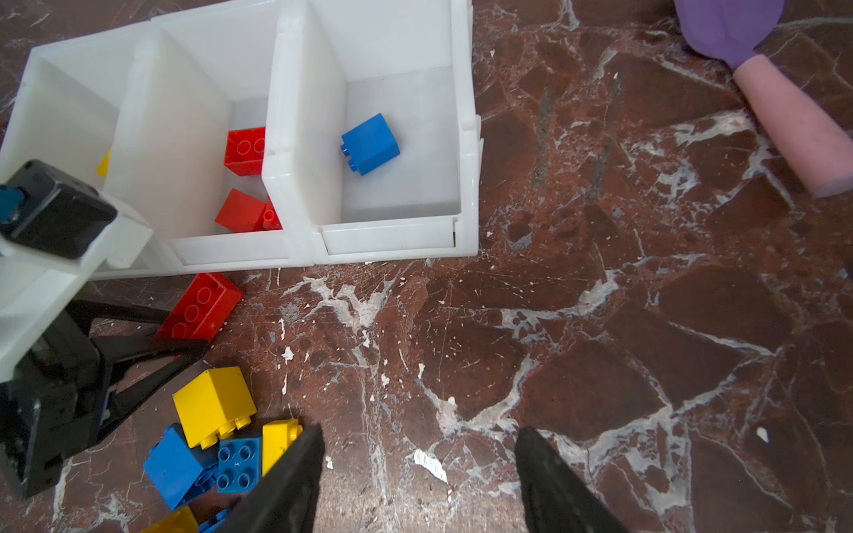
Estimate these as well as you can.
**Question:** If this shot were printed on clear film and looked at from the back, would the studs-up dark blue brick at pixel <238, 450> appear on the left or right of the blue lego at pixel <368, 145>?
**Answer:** Right.

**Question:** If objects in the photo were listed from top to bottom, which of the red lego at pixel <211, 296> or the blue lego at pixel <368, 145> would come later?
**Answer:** The red lego.

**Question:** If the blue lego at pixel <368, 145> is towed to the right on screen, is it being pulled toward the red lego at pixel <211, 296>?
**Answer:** No.

